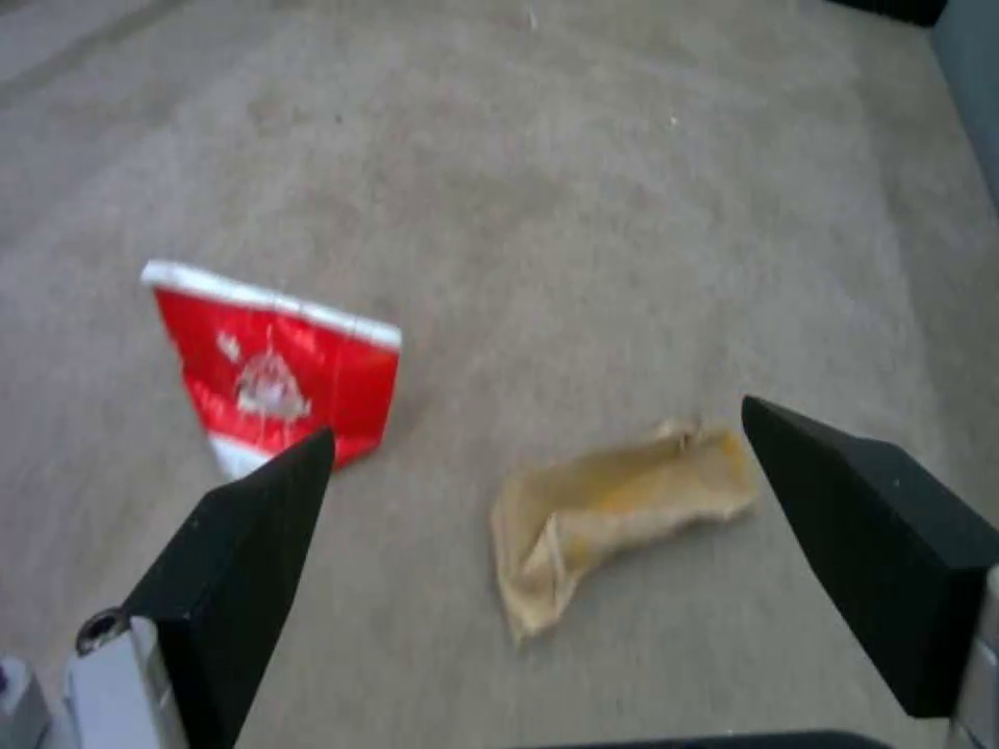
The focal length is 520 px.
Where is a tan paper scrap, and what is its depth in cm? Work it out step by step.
Pixel: (614, 510)
Opposite edges: (495, 572), (732, 430)
Span in pixels = √((732 − 495)² + (572 − 430)²) = 276 px
Physical span ≈ 16.7 cm
Depth = focal length × physical span ÷ span in pixels = 520 × 16.7 ÷ 276 = 31.5 cm
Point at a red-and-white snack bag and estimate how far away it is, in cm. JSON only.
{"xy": [276, 369], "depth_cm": 32.5}
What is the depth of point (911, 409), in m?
0.429
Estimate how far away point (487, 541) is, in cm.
33.5
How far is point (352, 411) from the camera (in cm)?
33.0
